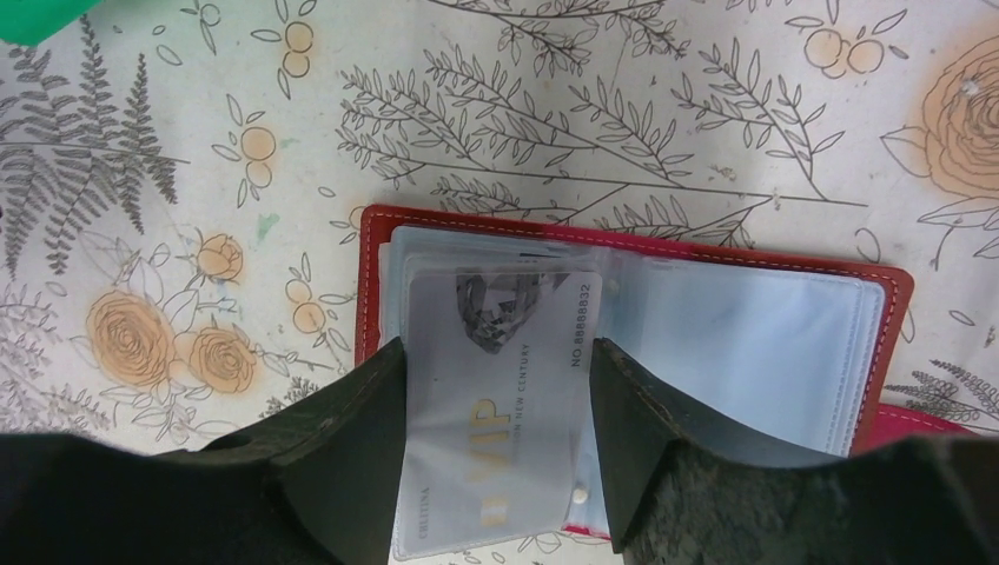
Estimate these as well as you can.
Robot, how far are your fingertips from the white credit card near <501, 326>? (Unit: inches) Reply in plain English.
=> Looks like 0.4 inches.
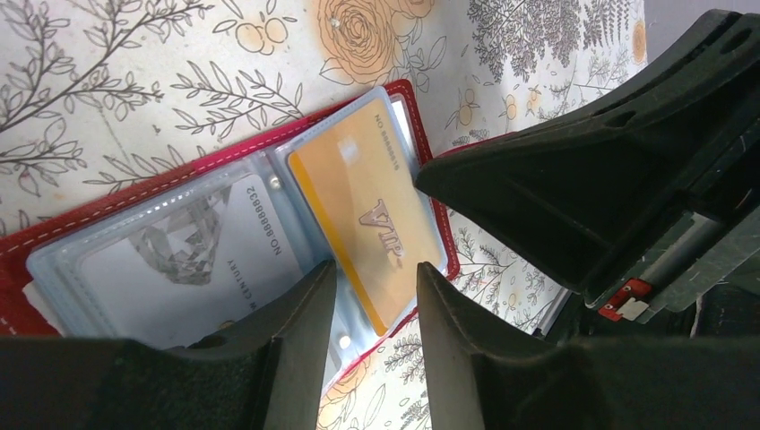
Robot, how far are your fingertips from the gold card near <349, 169>? (Unit: inches) Reply in plain English.
=> Looks like 1.5 inches.
